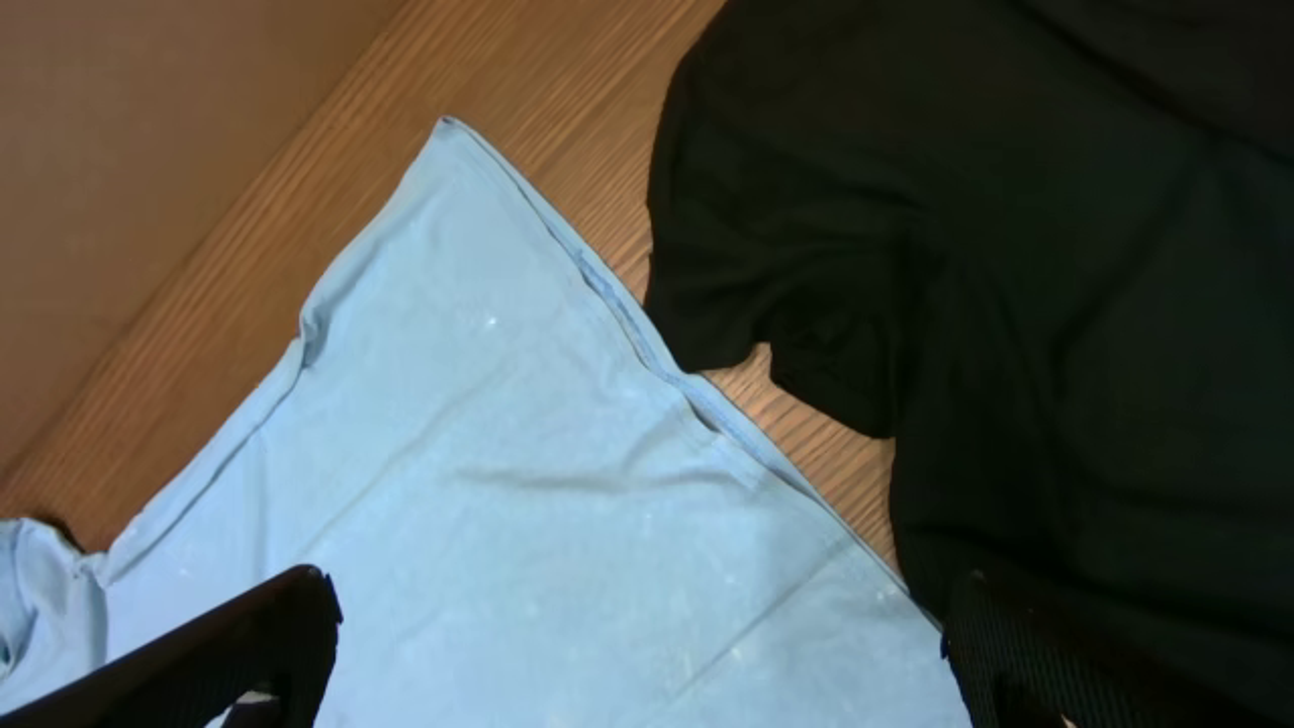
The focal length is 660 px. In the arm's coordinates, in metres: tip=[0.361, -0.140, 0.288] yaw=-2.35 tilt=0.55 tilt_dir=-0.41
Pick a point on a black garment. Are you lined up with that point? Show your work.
Black garment: at (973, 193)
Spot straight below the gripper: (750, 462)
Gap right in the image ≈ 0.121 m
Gap up in the image ≈ 0.149 m
Image right, in the arm's axes = (cos(yaw), sin(yaw)) = (cos(-2.35), sin(-2.35)) = (-0.703, -0.711)
Image up, in the arm's axes = (-sin(yaw), cos(yaw)) = (0.711, -0.703)
Move = gap right × image right + gap up × image up = 0.121 × (-0.703, -0.711) + 0.149 × (0.711, -0.703) = (0.021, -0.191) m
New position = tip + move = (0.361, -0.140) + (0.021, -0.191) = (0.382, -0.331) m
Distance to move = √(0.021² + (-0.191)²) = 0.192 m
Lined up (within 0.02 m)? 0.192 ≥ 0.02, so no
